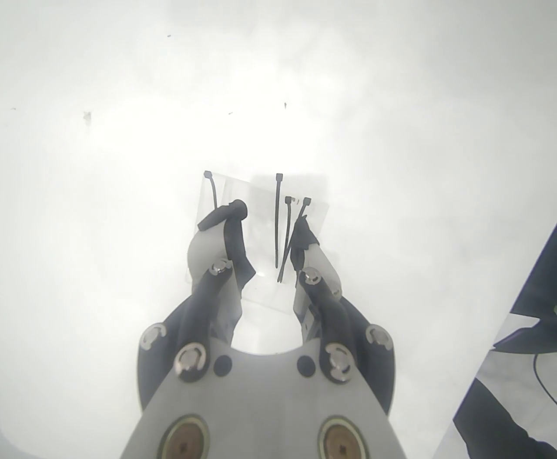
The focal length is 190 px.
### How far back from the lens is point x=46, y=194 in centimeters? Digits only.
21.3

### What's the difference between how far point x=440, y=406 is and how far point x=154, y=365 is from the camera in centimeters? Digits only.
13.9

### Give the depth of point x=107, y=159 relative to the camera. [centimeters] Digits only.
19.5

